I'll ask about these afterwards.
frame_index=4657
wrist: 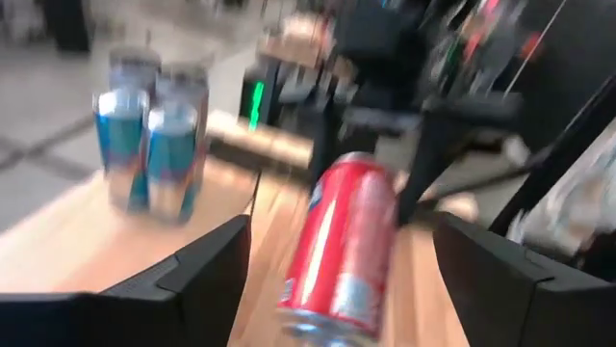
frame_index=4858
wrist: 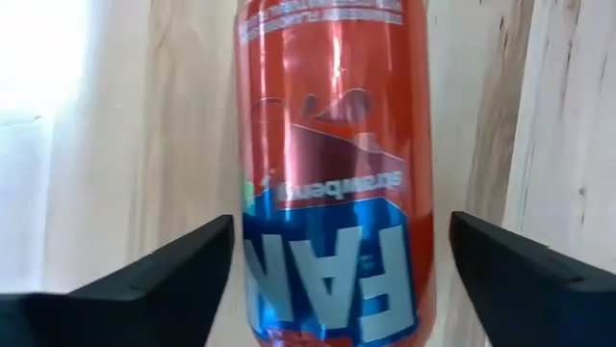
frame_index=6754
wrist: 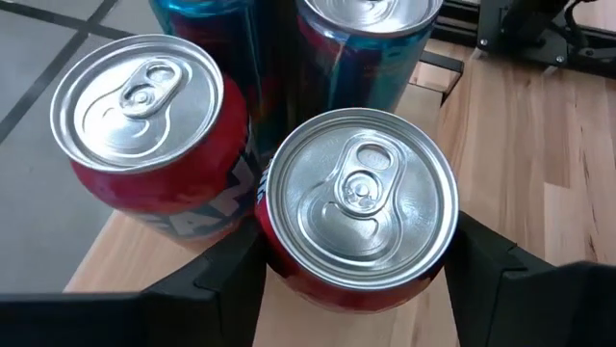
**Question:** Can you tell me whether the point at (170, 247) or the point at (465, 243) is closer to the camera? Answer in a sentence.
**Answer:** The point at (465, 243) is closer.

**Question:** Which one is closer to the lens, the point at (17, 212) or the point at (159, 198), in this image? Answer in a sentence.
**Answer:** The point at (159, 198) is closer to the camera.

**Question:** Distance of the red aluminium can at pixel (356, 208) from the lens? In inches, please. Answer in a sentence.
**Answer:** Its depth is about 3.3 inches.

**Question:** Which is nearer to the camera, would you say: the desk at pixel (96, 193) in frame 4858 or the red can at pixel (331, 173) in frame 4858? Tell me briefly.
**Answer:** Closer: the red can

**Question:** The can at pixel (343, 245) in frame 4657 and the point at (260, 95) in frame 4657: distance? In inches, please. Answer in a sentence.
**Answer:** My estimate is 81.5 inches.

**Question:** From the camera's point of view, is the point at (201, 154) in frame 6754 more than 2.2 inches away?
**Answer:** yes

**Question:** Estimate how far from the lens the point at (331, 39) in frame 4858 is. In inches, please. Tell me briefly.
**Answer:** 3.0 inches from the camera.

